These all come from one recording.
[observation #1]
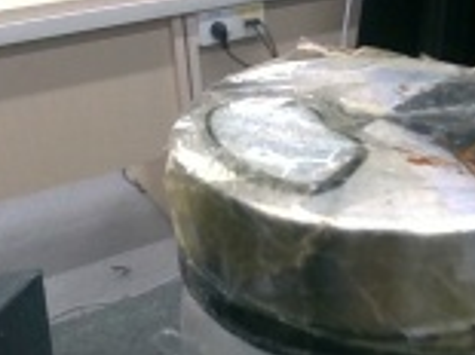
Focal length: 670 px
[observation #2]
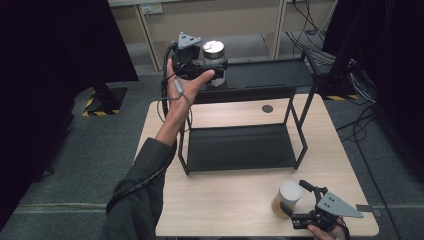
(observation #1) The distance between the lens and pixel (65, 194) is 2.24 m.
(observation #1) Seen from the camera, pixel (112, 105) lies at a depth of 1.60 m.
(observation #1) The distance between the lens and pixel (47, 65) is 1.49 m.
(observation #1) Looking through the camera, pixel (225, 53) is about 1.66 m away.
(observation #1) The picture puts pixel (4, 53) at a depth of 1.44 m.
